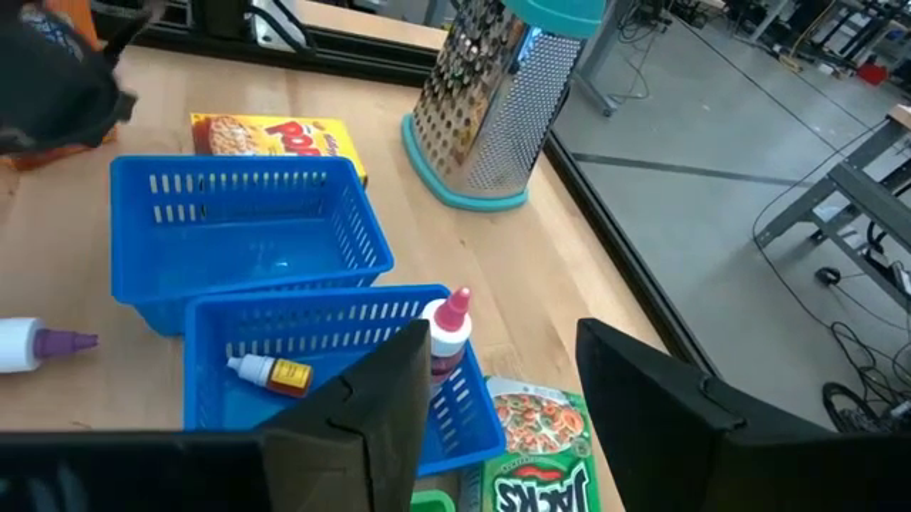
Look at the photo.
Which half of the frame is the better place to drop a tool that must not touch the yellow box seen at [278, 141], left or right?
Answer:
Right.
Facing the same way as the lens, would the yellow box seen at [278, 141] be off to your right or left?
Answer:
Left.
